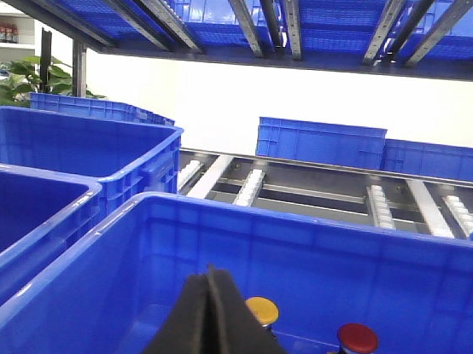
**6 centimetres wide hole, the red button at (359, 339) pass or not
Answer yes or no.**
yes

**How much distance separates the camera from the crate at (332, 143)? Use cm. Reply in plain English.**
The range from the camera to the crate at (332, 143) is 125.4 centimetres.

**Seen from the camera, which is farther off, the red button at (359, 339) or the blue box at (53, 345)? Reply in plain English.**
Of the red button at (359, 339) and the blue box at (53, 345), the one with the larger depth is the red button.

